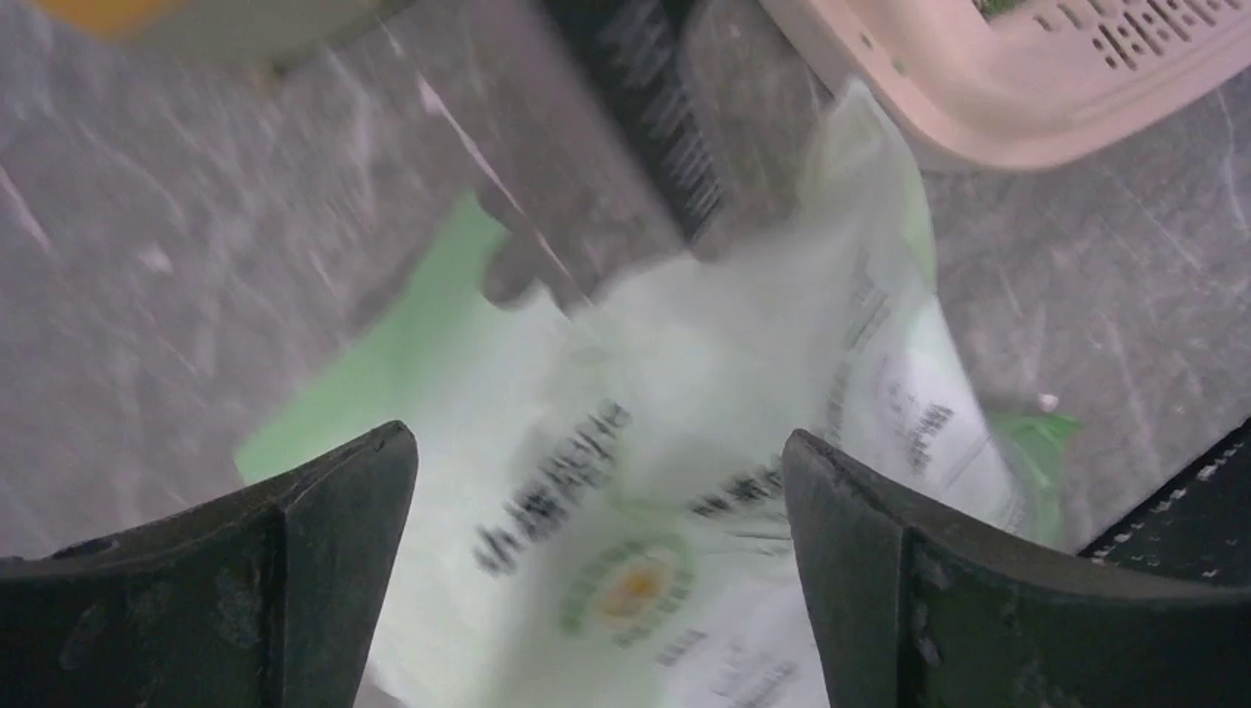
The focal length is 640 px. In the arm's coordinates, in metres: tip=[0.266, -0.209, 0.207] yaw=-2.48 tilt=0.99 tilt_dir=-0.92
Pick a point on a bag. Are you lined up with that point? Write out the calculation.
Bag: at (596, 581)
Going straight down, the gripper lands at: (601, 431)
Gap right in the image ≈ -0.002 m
Gap up in the image ≈ -0.045 m
Image right, in the arm's axes = (cos(yaw), sin(yaw)) = (cos(-2.48), sin(-2.48)) = (-0.789, -0.614)
Image up, in the arm's axes = (-sin(yaw), cos(yaw)) = (0.614, -0.789)
Move = gap right × image right + gap up × image up = -0.002 × (-0.789, -0.614) + (-0.045) × (0.614, -0.789) = (-0.026, 0.037) m
New position = tip + move = (0.266, -0.209) + (-0.026, 0.037) = (0.240, -0.172) m
Length of the move = √((-0.026)² + 0.037²) = 0.045 m
Lined up (within 0.02 m)? 0.045 ≥ 0.02, so no
